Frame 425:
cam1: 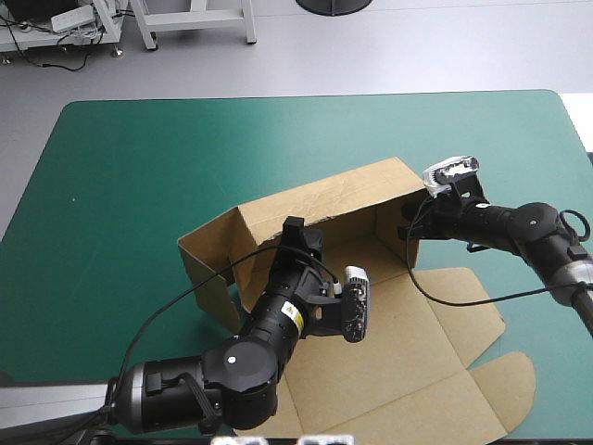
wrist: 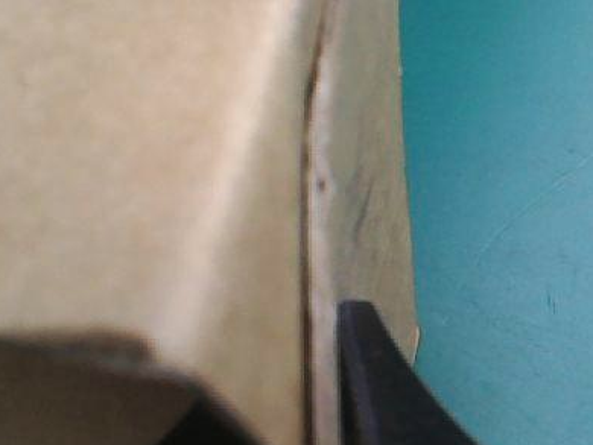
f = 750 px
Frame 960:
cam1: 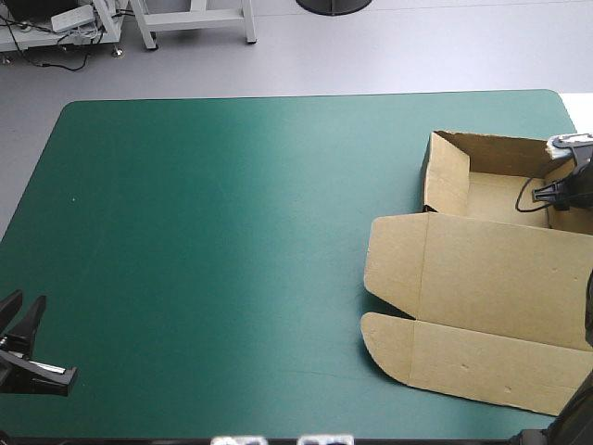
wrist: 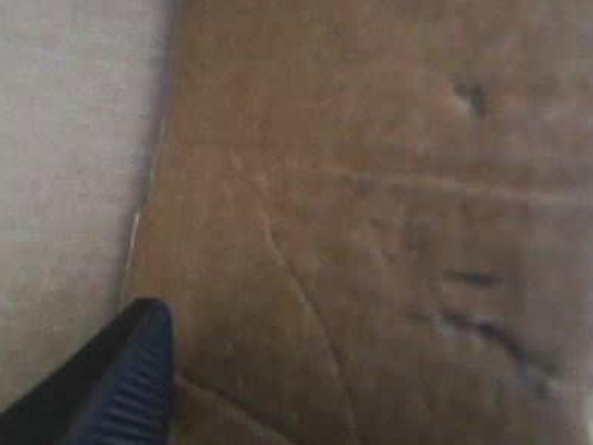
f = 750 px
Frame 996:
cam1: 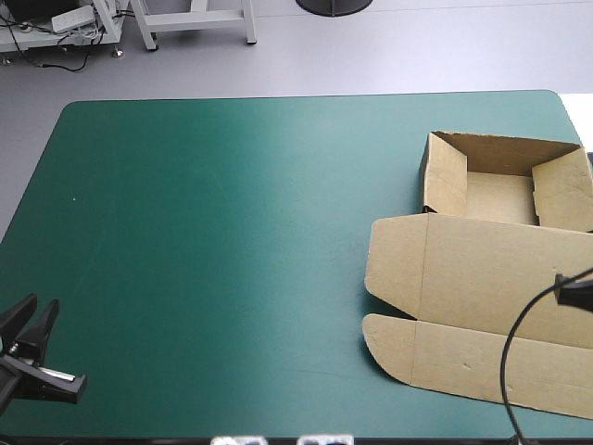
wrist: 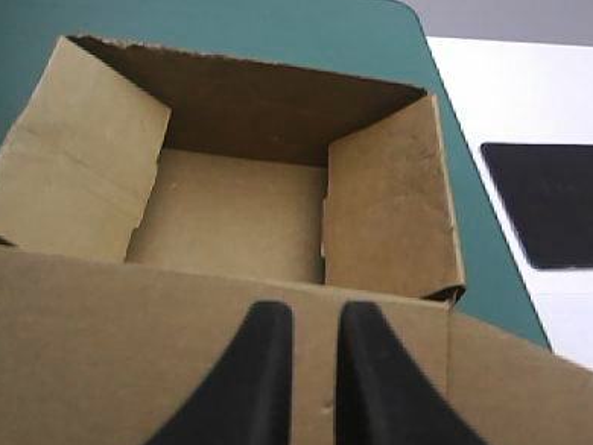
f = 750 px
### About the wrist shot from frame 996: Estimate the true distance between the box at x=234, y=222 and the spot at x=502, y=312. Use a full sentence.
The Euclidean distance from the box at x=234, y=222 to the spot at x=502, y=312 measures 22.2 centimetres.

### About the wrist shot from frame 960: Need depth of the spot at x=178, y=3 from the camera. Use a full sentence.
The spot at x=178, y=3 lies at roughly 16.2 centimetres from the camera.

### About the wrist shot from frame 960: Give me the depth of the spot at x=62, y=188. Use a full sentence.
The image puts the spot at x=62, y=188 at a depth of 16.1 centimetres.

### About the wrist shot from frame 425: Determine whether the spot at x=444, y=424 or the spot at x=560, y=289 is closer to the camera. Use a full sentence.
Of the spot at x=444, y=424 and the spot at x=560, y=289, nearest the camera position is the spot at x=444, y=424.

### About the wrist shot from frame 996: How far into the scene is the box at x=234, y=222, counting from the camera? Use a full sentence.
The z-distance from the camera to the box at x=234, y=222 is 50.9 centimetres.

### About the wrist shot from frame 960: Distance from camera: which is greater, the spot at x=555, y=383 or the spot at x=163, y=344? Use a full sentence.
Comparing the spot at x=555, y=383 with the spot at x=163, y=344, the object at greater depth is the spot at x=163, y=344.

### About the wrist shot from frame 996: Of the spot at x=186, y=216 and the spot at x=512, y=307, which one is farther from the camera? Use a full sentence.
Between the spot at x=512, y=307 and the spot at x=186, y=216, the more distant from the lens is the spot at x=512, y=307.

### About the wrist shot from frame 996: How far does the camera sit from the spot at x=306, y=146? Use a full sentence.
The distance from the camera to the spot at x=306, y=146 is 52.7 centimetres.

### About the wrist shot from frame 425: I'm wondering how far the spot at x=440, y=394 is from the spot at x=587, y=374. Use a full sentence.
The direct distance between the spot at x=587, y=374 and the spot at x=440, y=394 works out to 4.4 centimetres.

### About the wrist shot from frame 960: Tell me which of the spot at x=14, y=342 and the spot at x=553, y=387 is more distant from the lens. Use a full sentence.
Comparing the spot at x=553, y=387 and the spot at x=14, y=342, the more distant object is the spot at x=14, y=342.

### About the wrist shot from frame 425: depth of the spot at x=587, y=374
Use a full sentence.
The spot at x=587, y=374 lies at roughly 22.9 centimetres from the camera.

